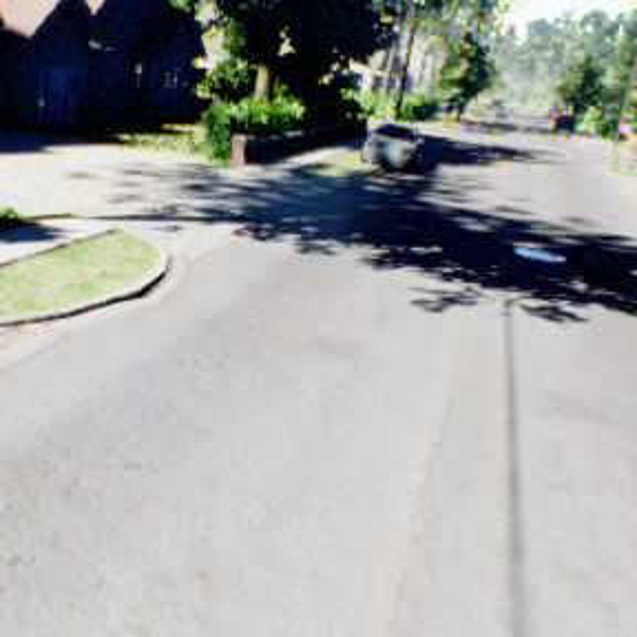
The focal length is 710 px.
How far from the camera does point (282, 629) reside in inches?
180

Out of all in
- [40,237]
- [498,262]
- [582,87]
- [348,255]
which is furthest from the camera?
[582,87]

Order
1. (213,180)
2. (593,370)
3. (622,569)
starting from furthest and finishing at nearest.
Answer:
(213,180), (593,370), (622,569)

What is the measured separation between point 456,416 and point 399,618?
3.28 meters

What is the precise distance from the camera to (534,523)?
20.4ft

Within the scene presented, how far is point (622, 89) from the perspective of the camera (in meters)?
79.5

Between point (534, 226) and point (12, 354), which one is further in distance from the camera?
point (534, 226)

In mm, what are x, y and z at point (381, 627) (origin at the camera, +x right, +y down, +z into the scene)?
(375, 1979, 4771)

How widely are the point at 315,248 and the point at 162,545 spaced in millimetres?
9344

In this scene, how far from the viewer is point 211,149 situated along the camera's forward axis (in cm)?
2217

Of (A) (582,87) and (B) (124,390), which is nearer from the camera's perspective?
(B) (124,390)

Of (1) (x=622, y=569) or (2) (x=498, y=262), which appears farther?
(2) (x=498, y=262)

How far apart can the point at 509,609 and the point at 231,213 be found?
11.8m

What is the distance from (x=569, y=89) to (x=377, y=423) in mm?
74940

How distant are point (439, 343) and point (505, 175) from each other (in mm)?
21886

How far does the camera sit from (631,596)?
5563 mm

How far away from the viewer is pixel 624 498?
6.86 metres

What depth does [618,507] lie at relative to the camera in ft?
22.0

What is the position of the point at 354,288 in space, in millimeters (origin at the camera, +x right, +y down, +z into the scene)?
(537, -517, 11734)

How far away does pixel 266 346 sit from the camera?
349 inches

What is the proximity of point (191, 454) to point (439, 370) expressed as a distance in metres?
3.86

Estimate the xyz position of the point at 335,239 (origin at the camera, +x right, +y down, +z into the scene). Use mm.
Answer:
(275, -1665, 14803)

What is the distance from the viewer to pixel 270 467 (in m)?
6.28
